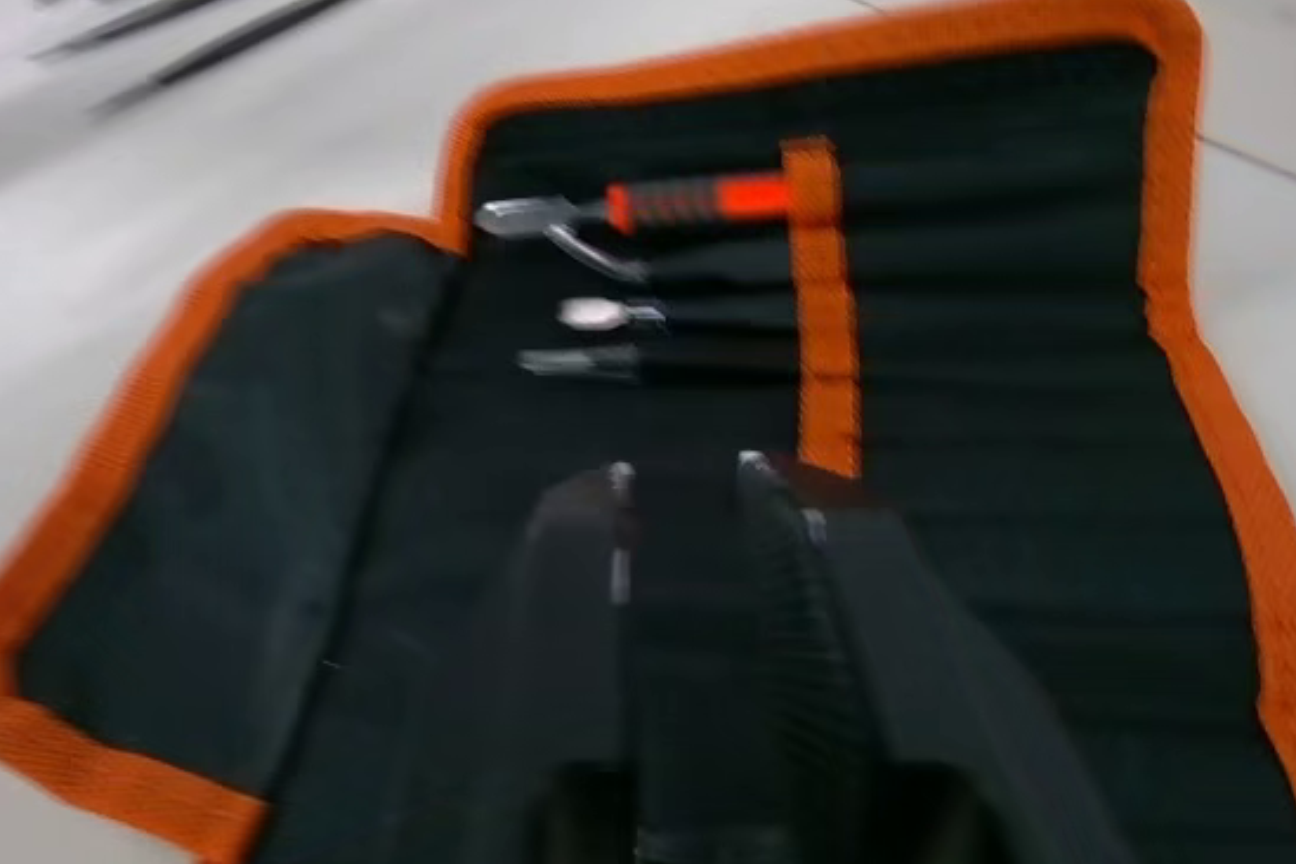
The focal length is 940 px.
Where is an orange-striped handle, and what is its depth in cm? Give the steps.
Position in the image: (702, 201)
Endpoints: (607, 209), (788, 195)
Apparent size = √((788 - 607)² + (209 - 195)²) = 182 px
Real size ≈ 4.1 cm
Depth = focal length × real size / apparent size = 940 × 4.1 / 182 = 21.2 cm
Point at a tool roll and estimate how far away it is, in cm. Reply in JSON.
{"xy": [319, 622], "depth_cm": 16.6}
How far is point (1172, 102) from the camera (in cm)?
18.1
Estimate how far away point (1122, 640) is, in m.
0.14
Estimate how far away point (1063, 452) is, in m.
0.16
